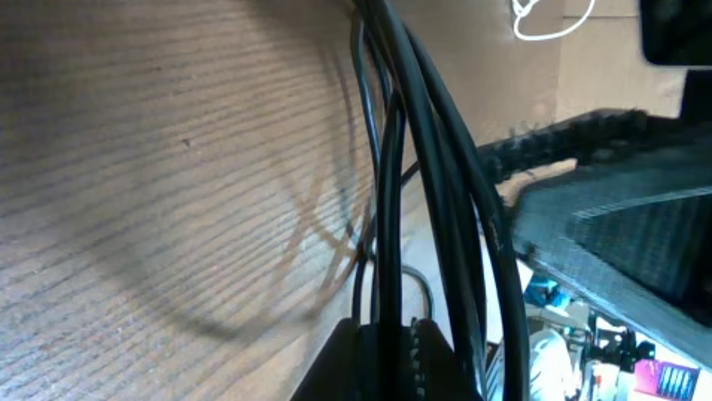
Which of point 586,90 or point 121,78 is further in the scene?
point 586,90

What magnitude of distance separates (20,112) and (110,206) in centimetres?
3.3

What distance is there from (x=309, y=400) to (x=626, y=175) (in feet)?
0.278

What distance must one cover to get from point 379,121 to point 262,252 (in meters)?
0.102

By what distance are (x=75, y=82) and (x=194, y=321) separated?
86mm

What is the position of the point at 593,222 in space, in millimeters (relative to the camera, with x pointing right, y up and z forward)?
(55, -5, 109)

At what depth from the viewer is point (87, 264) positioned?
0.441 ft

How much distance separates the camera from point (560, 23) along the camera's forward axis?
0.668 m

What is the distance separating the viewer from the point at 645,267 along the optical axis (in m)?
0.116

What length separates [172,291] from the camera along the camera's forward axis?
0.160 metres

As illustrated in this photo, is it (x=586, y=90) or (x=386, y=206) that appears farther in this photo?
(x=586, y=90)

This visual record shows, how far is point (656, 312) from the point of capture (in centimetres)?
11.4

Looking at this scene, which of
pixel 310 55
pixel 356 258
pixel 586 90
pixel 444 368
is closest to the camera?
pixel 444 368

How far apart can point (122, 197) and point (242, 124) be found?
5.0cm

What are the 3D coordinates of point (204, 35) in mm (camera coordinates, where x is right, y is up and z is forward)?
(-47, 52, 153)

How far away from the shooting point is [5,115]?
4.38 inches

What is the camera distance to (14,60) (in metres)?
0.110

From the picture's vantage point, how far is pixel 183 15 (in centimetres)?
14.5

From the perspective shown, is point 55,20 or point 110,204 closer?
point 55,20

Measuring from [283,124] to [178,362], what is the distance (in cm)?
9.3

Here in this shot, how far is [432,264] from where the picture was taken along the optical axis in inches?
14.12

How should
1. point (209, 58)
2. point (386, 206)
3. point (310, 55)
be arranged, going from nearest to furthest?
point (386, 206)
point (209, 58)
point (310, 55)

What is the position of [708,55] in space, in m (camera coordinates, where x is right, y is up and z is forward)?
(0.107, 0.044, 0.137)
